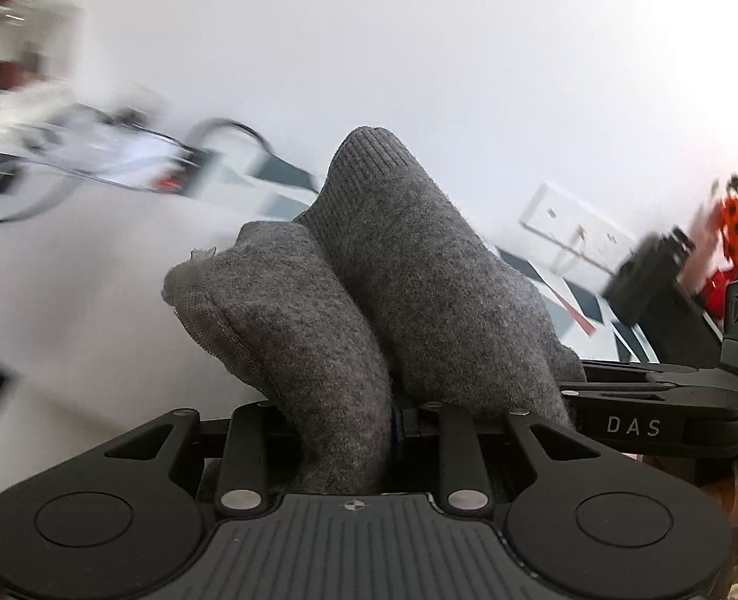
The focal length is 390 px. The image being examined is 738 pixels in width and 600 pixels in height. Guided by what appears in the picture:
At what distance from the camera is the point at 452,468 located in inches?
2.77

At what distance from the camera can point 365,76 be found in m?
0.519

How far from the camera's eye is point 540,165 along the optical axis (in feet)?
1.986

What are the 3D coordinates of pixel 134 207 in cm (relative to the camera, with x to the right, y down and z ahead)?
(-26.9, -10.6, 37.9)

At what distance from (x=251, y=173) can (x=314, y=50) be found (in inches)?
8.38

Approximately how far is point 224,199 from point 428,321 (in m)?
0.431

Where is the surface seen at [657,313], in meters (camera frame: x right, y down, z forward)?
(0.688, 0.034, 0.735)

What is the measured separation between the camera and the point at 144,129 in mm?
513

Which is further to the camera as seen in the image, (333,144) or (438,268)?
(333,144)

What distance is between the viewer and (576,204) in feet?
2.128

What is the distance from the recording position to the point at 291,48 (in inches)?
19.15

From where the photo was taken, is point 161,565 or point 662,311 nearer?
point 161,565

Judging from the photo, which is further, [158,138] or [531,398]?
[158,138]

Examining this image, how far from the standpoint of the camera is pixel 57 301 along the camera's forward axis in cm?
24.9

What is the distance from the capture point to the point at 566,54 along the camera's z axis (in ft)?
1.555

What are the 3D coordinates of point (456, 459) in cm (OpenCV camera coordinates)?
(1.8, 3.2, 7.3)

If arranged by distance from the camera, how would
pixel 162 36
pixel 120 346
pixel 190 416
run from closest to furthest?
pixel 190 416 → pixel 120 346 → pixel 162 36

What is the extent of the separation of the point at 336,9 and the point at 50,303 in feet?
1.723

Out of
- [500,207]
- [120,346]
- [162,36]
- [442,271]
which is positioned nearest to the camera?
[442,271]

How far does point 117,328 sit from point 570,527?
321 mm

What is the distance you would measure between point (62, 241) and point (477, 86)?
0.598 metres

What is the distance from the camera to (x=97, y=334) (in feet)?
0.826

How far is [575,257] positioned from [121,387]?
31.32 inches
